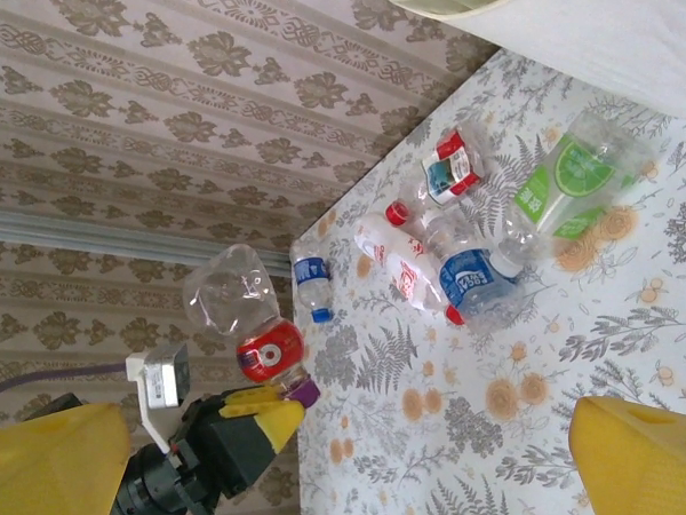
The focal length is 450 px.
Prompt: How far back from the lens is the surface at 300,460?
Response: ~83.5 centimeters

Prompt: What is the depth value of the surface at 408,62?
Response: ~55.4 centimeters

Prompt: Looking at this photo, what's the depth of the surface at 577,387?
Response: ~39.7 centimeters

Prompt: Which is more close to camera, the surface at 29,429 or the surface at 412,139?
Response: the surface at 29,429

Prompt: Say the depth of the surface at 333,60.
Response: ~54.4 centimeters

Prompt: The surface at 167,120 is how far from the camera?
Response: ~61.5 centimeters

